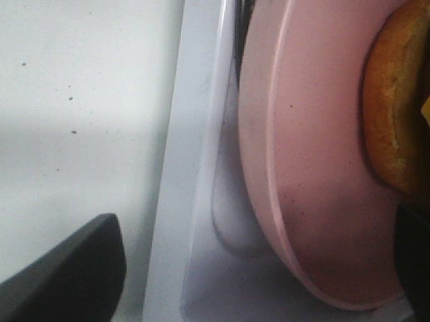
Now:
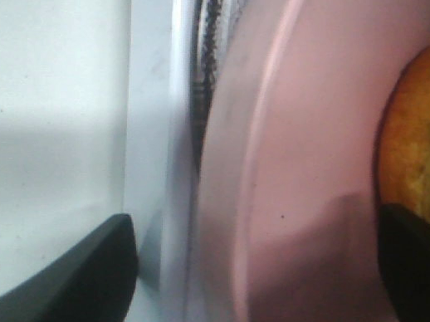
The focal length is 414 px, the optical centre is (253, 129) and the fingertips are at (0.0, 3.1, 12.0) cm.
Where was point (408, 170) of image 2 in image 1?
[385, 82]
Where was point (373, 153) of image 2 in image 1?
[360, 80]
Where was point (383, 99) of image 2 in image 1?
[371, 37]
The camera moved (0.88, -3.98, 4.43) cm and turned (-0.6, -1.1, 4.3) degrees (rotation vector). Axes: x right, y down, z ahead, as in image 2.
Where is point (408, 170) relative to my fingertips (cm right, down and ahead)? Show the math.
Match in image 1: (385, 82)
Lens distortion: small
Corrected for the turn = (385, 82) rotated by (0.6, 1.1, -4.3) degrees = (390, 67)
Shift in y = 67 - 170 = -103 px
Pixels from centre = 67 - 129 = -62 px
Depth = (focal length · move down - pixels from centre · move ahead) / shift = (414 · (-3.98) - (-62) · 4.43) / (-103) = (-1647.72 - (-274.66)) / (-103) = -1373.06 / (-103) = 13.3 cm
Right of the camera = (x - centre x) · depth / focal length = (408 - 253) · 13.3 / 414 = 5.0 cm
Down from the camera = (y - centre y) · depth / focal length = (170 - 129) · 13.3 / 414 = 1.3 cm
From the fingertips = (right, down, depth) - fingertips = (5.0, 1.3, 13.3) - (0.0, 3.1, 12.0) = (5.0, -1.8, 1.3) cm
Between the fingers? no
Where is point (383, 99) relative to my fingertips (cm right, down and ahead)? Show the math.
Match in image 1: (371, 37)
Lens distortion: small
Corrected for the turn = (371, 37) rotated by (0.6, 1.1, -4.3) degrees = (372, 23)
Shift in y = 23 - 99 = -76 px
Pixels from centre = 23 - 129 = -106 px
Depth = (focal length · move down - pixels from centre · move ahead) / shift = (414 · (-3.98) - (-106) · 4.43) / (-76) = (-1647.72 - (-469.58)) / (-76) = -1178.14 / (-76) = 15.5 cm
Right of the camera = (x - centre x) · depth / focal length = (383 - 253) · 15.5 / 414 = 4.9 cm
Down from the camera = (y - centre y) · depth / focal length = (99 - 129) · 15.5 / 414 = -1.1 cm
From the fingertips = (right, down, depth) - fingertips = (4.9, -1.1, 15.5) - (0.0, 3.1, 12.0) = (4.9, -4.2, 3.5) cm
Between the fingers? no
